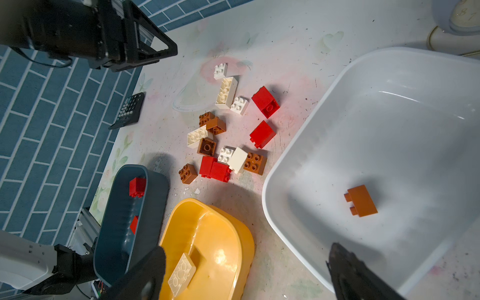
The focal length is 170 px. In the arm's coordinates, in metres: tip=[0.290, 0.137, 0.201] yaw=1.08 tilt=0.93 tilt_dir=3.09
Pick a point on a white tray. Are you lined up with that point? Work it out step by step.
White tray: pixel (389, 133)
Where the gripper would land if it went straight down: (306, 232)
Offset right in the image ≈ 0.123 m
Offset up in the image ≈ 0.118 m
Image right, in the arm's axes = (cos(yaw), sin(yaw)) = (cos(1.08), sin(1.08)) = (0.471, 0.882)
Image up, in the arm's axes = (-sin(yaw), cos(yaw)) = (-0.882, 0.471)
Move = offset right × image right + offset up × image up = 0.123 × (0.471, 0.882) + 0.118 × (-0.882, 0.471) = (-0.046, 0.164) m
Goal = tip + move = (0.290, 0.137) + (-0.046, 0.164) = (0.244, 0.301) m
Distance to move = √((-0.046)² + 0.164²) = 0.170 m
Lined up (within 0.02 m)? 0.170 ≥ 0.02, so no
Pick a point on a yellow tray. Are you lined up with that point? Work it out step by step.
Yellow tray: pixel (204, 232)
Where the gripper would land if it went straight down: (306, 232)
Offset right in the image ≈ -0.199 m
Offset up in the image ≈ -0.005 m
Image right, in the arm's axes = (cos(yaw), sin(yaw)) = (cos(1.08), sin(1.08)) = (0.471, 0.882)
Image up, in the arm's axes = (-sin(yaw), cos(yaw)) = (-0.882, 0.471)
Move = offset right × image right + offset up × image up = -0.199 × (0.471, 0.882) + (-0.005) × (-0.882, 0.471) = (-0.089, -0.178) m
Goal = tip + move = (0.290, 0.137) + (-0.089, -0.178) = (0.201, -0.041) m
Distance to move = √((-0.089)² + (-0.178)²) = 0.199 m
Lined up (within 0.02 m)? 0.199 ≥ 0.02, so no
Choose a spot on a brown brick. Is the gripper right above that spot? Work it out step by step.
Brown brick: pixel (255, 161)
Where the gripper would land if it went straight down: (306, 232)
Offset right in the image ≈ -0.070 m
Offset up in the image ≈ 0.109 m
Image right, in the arm's axes = (cos(yaw), sin(yaw)) = (cos(1.08), sin(1.08)) = (0.471, 0.882)
Image up, in the arm's axes = (-sin(yaw), cos(yaw)) = (-0.882, 0.471)
Move = offset right × image right + offset up × image up = -0.070 × (0.471, 0.882) + 0.109 × (-0.882, 0.471) = (-0.129, -0.010) m
Goal = tip + move = (0.290, 0.137) + (-0.129, -0.010) = (0.161, 0.127) m
Distance to move = √((-0.129)² + (-0.010)²) = 0.129 m
Lined up (within 0.02 m)? 0.129 ≥ 0.02, so no
